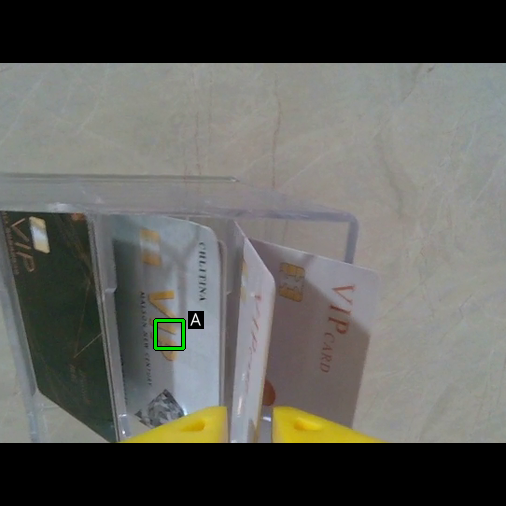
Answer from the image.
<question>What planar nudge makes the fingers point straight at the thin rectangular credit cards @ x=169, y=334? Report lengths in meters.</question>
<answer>0.027 to the left, then 0.005 up</answer>
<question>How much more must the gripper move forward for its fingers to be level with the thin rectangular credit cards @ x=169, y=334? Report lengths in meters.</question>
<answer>0.035</answer>
